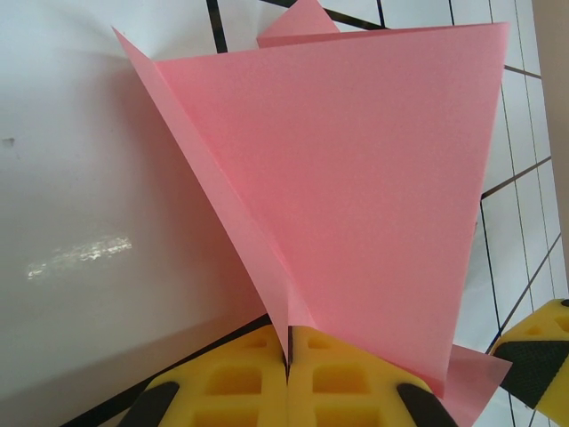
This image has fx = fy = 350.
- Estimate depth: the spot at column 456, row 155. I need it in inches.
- Roughly 3.1 inches.
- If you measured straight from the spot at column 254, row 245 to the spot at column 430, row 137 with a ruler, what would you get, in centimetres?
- Roughly 4.8 centimetres.
